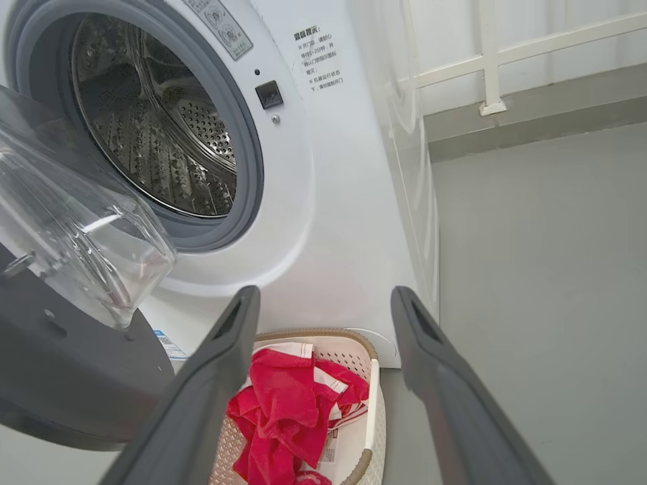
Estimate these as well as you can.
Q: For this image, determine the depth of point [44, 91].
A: 15.5 in
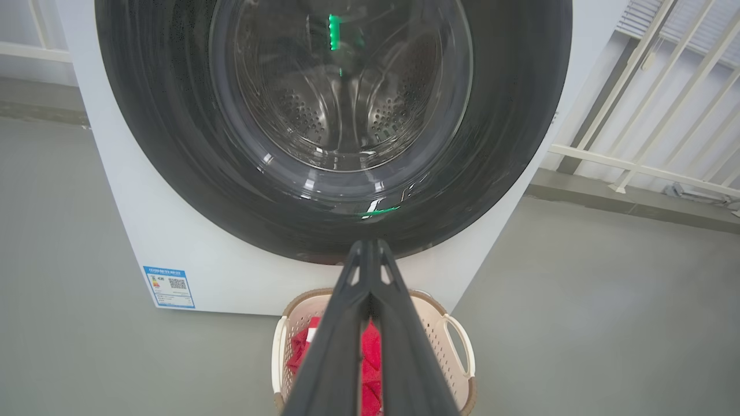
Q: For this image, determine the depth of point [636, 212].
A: 50.0 in
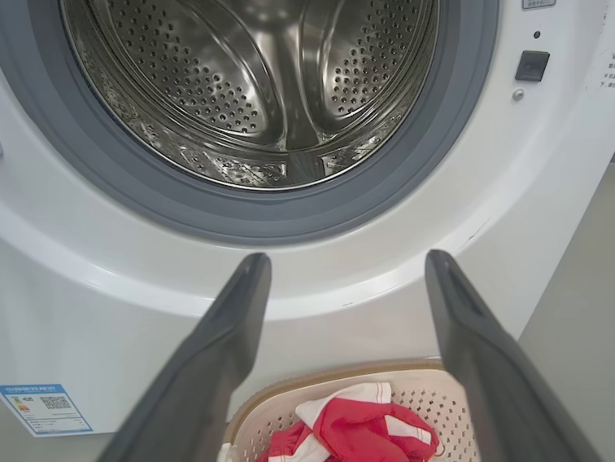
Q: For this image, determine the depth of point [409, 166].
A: 12.9 in
